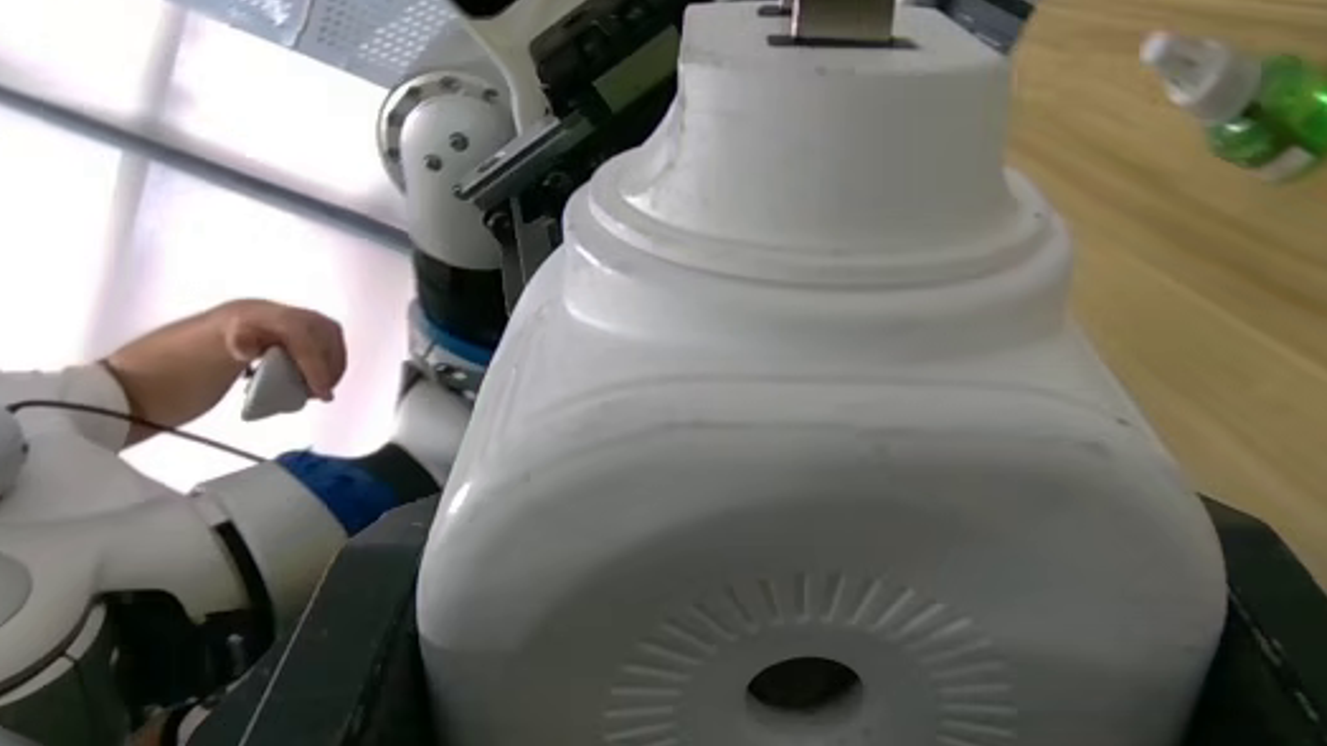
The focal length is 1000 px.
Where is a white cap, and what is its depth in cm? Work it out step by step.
Pixel: (1214, 82)
Endpoints: (1143, 43), (1250, 102)
Size in pixels = √((1250 - 1143)² + (102 - 43)²) = 122 px
True size ≈ 4.7 cm
Depth = focal length × true size / size in pixels = 1000 × 4.7 / 122 = 38.5 cm
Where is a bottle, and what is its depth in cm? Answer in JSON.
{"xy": [1277, 115], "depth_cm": 38.2}
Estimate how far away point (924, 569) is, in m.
0.065
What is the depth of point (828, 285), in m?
0.063
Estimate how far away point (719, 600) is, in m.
0.066
